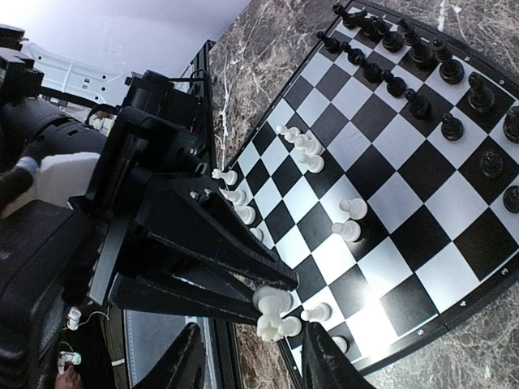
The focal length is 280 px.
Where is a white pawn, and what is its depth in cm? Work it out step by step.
Location: (355, 207)
Opposite edges: (353, 198), (353, 219)
Size in pixels = 219 − 198 = 21 px
Real size ≈ 1.5 cm
Depth = focal length × real size / size in pixels = 280 × 1.5 / 21 = 20.0 cm
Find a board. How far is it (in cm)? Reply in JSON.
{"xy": [433, 257], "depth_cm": 14.6}
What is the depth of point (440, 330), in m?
0.130
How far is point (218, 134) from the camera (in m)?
0.426
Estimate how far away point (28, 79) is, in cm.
13.6
